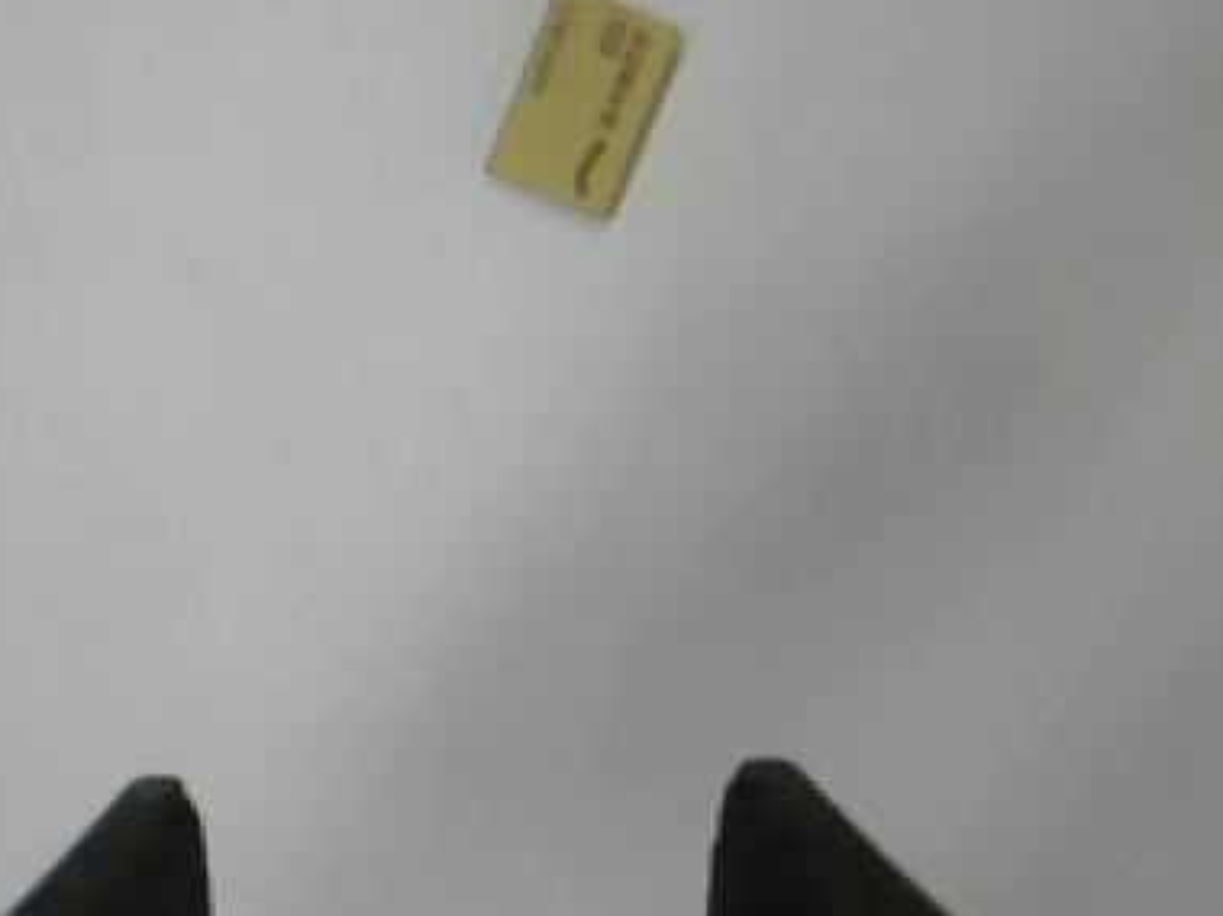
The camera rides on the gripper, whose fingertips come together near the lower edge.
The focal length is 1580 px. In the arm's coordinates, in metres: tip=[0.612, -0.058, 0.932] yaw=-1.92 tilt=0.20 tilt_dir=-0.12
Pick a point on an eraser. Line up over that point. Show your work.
Eraser: pixel (588, 95)
Spot straight below the gripper: (486, 498)
Error right in the picture ≈ 0.015 m
Error up in the picture ≈ 0.066 m
Picture right, in the arm's axes = (cos(yaw), sin(yaw)) = (cos(-1.92), sin(-1.92)) = (-0.342, -0.940)
Picture up, in the arm's axes = (-sin(yaw), cos(yaw)) = (0.940, -0.342)
Move = error right · picture right + error up · picture up = 0.015 · (-0.342, -0.940) + 0.066 · (0.940, -0.342) = (0.057, -0.037) m
New position = tip + move = (0.612, -0.058) + (0.057, -0.037) = (0.669, -0.095) m
Distance to move = √(0.057² + (-0.037)²) = 0.068 m
Lined up to begin with (within 0.02 m)? 0.068 ≥ 0.02, so no
